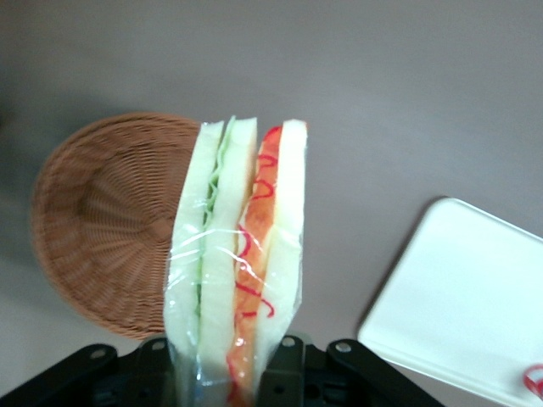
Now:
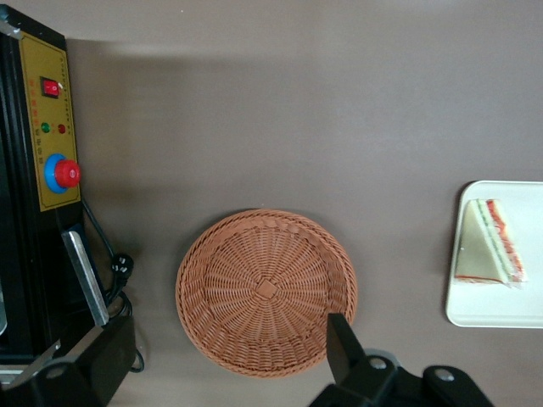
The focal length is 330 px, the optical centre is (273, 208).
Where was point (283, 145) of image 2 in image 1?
[249, 57]
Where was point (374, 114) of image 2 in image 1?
[373, 67]
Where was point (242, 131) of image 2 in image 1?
[204, 15]
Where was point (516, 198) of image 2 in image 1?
[483, 234]
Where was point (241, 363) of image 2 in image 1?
[94, 306]
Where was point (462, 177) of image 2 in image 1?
[439, 187]
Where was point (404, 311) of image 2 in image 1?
[313, 315]
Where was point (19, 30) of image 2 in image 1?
out of view
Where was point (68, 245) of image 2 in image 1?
out of view
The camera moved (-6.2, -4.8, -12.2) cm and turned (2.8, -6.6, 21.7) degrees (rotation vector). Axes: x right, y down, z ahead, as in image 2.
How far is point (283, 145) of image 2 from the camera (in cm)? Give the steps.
Match in image 1: (249, 57)
Lens distortion: small
With the camera's turn undone = (249, 57) rotated by (-2.8, 6.6, -21.7) degrees = (237, 89)
Disparity in y = 89 - 145 = -56 px
Pixels from centre = 89 - 208 = -119 px
Depth = (focal length * move down - pixels from centre * move ahead) / disparity = (330 * (-4.8) - (-119) * (-12.2)) / (-56) = (-1584 - 1451.8) / (-56) = -3035.8 / (-56) = 54.2 cm
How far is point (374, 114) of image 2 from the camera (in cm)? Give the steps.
Match in image 1: (373, 67)
Lens distortion: small
With the camera's turn undone = (373, 67) rotated by (-2.8, 6.6, -21.7) degrees = (354, 47)
Disparity in y = 47 - 114 = -67 px
Pixels from centre = 47 - 208 = -161 px
Depth = (focal length * move down - pixels from centre * move ahead) / disparity = (330 * (-4.8) - (-161) * (-12.2)) / (-67) = (-1584 - 1964.2) / (-67) = -3548.2 / (-67) = 53.0 cm
